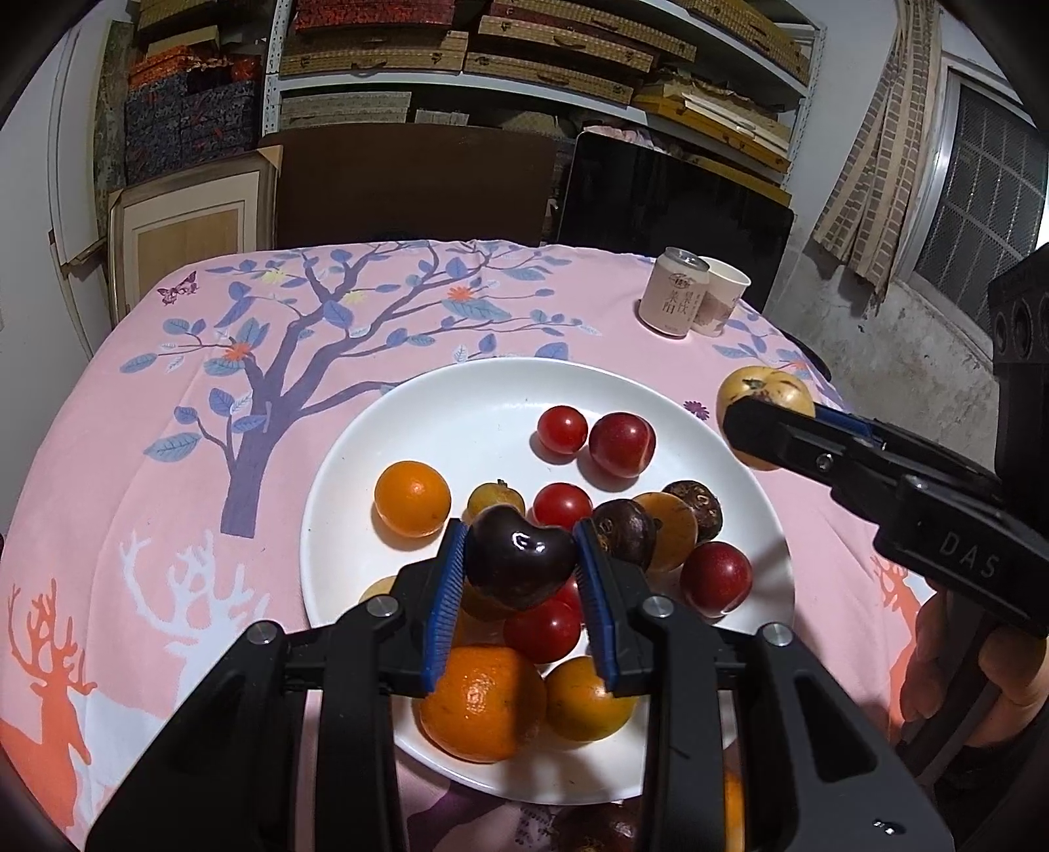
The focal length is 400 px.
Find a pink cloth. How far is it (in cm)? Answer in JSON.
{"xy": [220, 338], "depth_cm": 28.4}
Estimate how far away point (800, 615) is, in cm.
19.5
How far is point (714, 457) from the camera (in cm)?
24.7
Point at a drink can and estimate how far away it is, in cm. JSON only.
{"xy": [675, 291], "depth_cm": 38.8}
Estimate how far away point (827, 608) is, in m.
0.198
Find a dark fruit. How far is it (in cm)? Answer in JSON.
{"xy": [515, 563], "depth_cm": 10.4}
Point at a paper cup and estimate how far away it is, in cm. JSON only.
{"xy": [726, 282], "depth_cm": 39.5}
